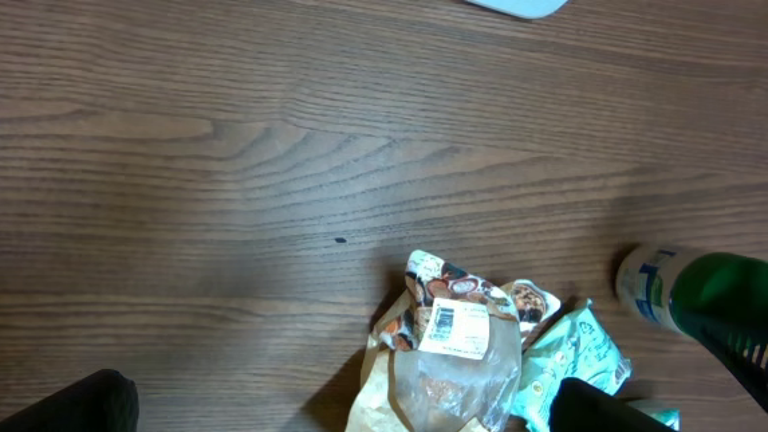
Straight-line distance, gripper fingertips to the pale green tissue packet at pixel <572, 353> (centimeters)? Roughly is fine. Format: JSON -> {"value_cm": 32}
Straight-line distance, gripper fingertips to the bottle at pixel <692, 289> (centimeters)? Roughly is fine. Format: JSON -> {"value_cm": 33}
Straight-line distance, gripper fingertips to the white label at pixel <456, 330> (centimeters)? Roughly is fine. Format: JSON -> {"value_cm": 21}
